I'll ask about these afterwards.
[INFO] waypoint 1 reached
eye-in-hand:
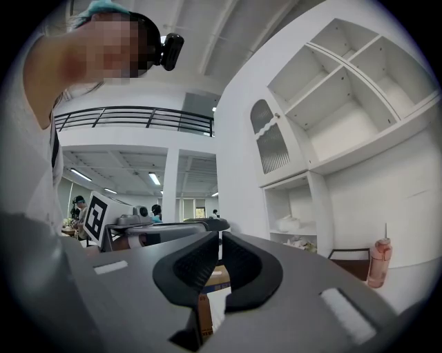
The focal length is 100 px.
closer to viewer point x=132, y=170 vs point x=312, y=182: point x=312, y=182
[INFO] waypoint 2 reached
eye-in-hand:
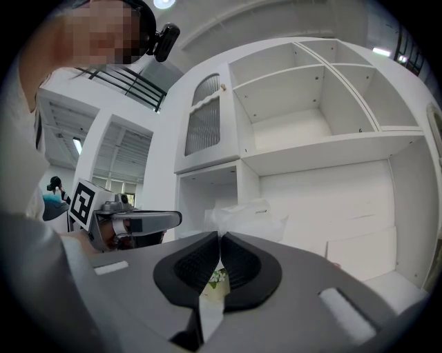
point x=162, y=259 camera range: 48 mm
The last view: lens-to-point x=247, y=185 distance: 312 mm
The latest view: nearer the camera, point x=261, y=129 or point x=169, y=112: point x=261, y=129
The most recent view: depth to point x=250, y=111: 468 mm
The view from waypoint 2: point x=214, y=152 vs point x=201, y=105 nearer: point x=214, y=152
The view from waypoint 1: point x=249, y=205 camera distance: 1074 mm
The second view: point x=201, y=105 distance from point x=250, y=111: 240 mm
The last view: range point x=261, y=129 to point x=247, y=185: 379 mm
